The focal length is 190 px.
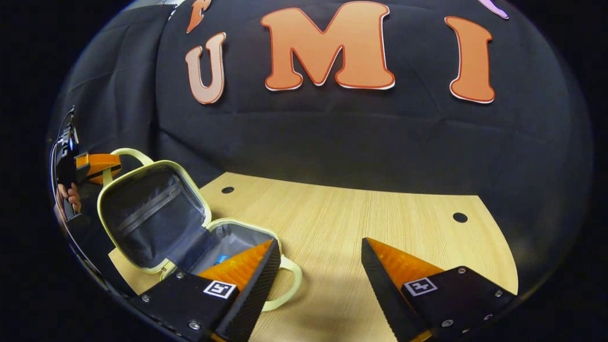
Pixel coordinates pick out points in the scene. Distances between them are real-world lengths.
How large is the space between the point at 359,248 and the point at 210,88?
2.449ft

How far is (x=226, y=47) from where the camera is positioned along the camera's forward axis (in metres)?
0.454

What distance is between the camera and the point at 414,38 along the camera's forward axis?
27.5 cm

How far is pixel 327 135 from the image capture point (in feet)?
1.721

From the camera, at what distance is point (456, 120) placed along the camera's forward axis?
1.156 ft

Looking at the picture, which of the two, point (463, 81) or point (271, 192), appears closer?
point (463, 81)

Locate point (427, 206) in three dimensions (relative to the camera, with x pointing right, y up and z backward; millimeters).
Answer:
(381, -133, -480)

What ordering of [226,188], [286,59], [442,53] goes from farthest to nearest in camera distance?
[226,188]
[286,59]
[442,53]

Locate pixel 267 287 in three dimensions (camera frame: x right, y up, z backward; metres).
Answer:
(-0.027, -0.089, -0.101)

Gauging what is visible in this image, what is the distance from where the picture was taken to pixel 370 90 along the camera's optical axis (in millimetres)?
400

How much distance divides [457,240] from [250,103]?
0.763 meters

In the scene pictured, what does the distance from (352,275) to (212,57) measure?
2.762ft

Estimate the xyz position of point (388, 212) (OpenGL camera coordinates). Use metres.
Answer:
(0.243, -0.141, -0.494)

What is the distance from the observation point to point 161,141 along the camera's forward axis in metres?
0.790

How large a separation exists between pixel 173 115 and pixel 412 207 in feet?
3.564

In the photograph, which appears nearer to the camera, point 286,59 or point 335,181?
point 286,59

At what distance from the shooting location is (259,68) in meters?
0.464

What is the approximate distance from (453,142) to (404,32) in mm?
363

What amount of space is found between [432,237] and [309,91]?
0.551 m

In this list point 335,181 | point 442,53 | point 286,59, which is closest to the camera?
point 442,53

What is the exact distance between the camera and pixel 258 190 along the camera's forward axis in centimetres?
66.5

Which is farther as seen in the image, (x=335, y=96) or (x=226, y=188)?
(x=226, y=188)

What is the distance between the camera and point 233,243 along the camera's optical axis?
0.420 metres
